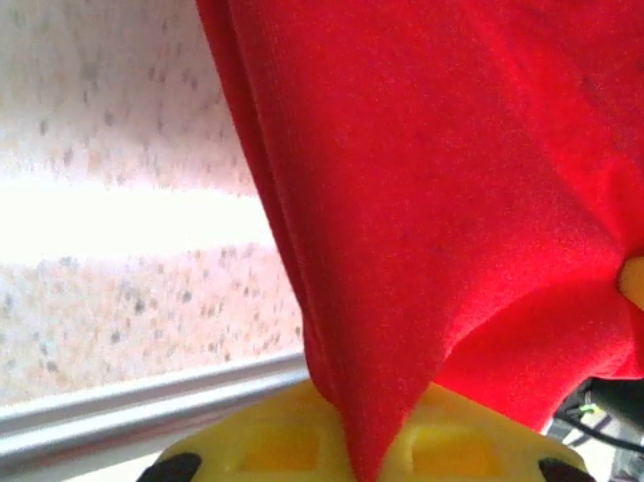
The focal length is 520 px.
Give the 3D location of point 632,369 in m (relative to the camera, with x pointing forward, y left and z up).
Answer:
(0.201, -0.124, -0.052)

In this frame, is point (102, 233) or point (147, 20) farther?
point (102, 233)

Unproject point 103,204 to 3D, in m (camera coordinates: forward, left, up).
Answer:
(0.162, 0.066, 0.011)

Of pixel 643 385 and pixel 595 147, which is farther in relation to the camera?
pixel 643 385

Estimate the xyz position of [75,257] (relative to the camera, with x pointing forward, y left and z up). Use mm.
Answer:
(165, 75, -5)

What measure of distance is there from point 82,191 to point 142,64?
41 millimetres

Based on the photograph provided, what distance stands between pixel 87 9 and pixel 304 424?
0.402 ft

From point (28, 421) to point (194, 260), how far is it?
7.4 centimetres

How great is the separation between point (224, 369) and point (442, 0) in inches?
6.42

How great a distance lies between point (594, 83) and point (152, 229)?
178mm

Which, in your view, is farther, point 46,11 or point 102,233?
point 102,233

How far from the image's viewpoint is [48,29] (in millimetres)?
134

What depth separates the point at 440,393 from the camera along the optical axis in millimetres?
80

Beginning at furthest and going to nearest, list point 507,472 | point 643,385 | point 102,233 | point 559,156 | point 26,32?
point 643,385 → point 559,156 → point 102,233 → point 26,32 → point 507,472

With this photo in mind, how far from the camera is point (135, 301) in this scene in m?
0.184

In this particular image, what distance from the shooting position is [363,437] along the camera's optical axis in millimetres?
68

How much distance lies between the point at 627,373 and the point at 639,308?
0.027 m

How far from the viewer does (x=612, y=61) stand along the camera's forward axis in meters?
0.205

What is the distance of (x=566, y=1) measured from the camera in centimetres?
19.6

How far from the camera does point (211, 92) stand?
6.49 inches

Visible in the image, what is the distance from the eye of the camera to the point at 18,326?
0.165 m

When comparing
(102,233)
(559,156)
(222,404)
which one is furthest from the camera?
(222,404)

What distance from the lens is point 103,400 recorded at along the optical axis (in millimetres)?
193
